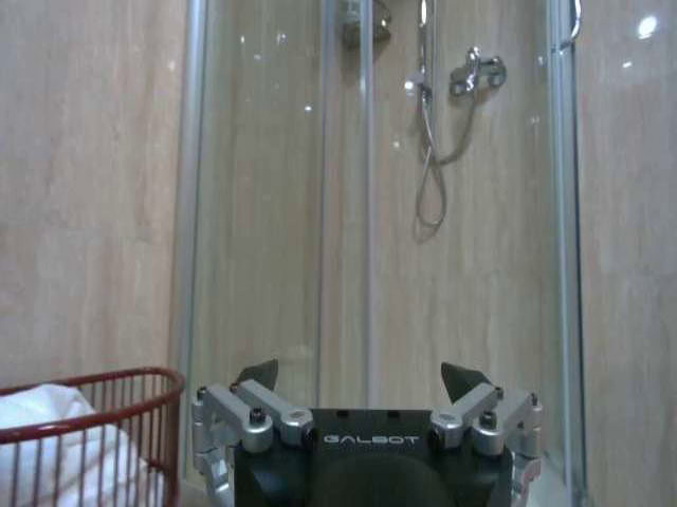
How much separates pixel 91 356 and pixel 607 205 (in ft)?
4.636

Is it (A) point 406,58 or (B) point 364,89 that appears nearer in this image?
(B) point 364,89

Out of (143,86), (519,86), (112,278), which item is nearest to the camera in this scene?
(112,278)

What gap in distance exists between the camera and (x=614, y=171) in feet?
3.574

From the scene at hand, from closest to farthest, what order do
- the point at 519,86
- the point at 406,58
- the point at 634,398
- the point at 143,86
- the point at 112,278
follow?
the point at 112,278, the point at 143,86, the point at 634,398, the point at 519,86, the point at 406,58

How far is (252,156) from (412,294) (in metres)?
0.799

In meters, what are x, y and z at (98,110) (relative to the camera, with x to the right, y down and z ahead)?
(-0.471, -0.211, 0.660)

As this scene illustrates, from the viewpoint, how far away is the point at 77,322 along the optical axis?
615mm

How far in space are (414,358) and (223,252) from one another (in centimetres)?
82.4

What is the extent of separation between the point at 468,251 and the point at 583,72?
577mm

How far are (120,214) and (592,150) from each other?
1.354 m

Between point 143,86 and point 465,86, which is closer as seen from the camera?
point 143,86

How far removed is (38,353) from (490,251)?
1241mm

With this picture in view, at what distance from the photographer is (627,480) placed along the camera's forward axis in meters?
1.020

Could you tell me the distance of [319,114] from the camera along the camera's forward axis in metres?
0.686

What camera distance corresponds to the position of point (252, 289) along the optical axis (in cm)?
72.5

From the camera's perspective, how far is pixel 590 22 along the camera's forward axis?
3.735ft

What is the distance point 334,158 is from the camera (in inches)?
26.40

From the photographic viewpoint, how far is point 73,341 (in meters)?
0.609

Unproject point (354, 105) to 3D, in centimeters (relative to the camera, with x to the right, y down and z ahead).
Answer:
(2.4, -22.5, 68.2)

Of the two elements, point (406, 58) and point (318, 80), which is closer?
point (318, 80)

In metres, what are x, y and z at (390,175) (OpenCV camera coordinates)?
(0.200, -0.252, 1.434)

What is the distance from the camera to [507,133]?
125.5 cm
